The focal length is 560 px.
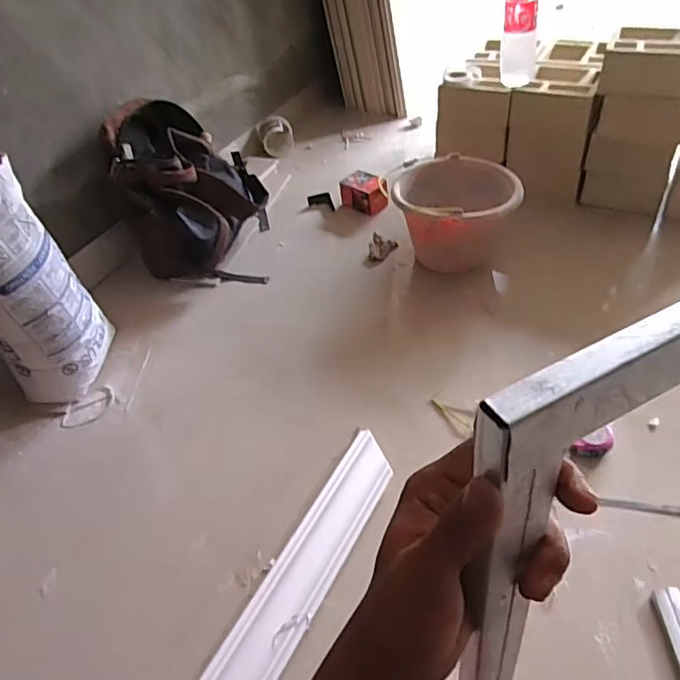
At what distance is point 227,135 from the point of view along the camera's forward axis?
2013 millimetres

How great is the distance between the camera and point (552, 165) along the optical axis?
1.630 metres

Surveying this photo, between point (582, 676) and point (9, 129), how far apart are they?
59.38 inches

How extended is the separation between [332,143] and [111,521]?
1.630 meters

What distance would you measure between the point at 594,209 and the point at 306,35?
4.456ft

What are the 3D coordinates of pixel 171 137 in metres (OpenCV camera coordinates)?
(-0.485, -0.582, 1.619)

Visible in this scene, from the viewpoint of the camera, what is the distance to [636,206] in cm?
159.2

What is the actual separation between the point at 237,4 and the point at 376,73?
2.034 feet

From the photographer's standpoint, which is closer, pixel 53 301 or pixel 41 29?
pixel 53 301

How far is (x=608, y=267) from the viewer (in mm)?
1702

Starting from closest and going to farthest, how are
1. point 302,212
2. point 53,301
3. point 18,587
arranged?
1. point 18,587
2. point 53,301
3. point 302,212

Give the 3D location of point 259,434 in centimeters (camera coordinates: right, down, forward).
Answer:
(-16.5, 19.5, 116.1)

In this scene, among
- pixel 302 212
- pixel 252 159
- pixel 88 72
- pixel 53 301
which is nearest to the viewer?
pixel 53 301

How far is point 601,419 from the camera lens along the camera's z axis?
22.3cm

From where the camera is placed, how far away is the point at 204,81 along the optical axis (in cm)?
184.3

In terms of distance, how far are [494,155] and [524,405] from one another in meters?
1.639

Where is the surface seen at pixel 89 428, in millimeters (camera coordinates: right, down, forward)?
(-533, 188, 1201)

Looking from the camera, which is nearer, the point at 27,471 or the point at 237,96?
the point at 27,471

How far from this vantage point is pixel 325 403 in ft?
3.894

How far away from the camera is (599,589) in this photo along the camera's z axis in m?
0.834

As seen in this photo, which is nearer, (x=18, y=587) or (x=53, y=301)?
(x=18, y=587)

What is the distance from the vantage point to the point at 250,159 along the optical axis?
2.091 meters

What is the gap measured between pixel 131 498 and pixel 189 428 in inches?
7.27
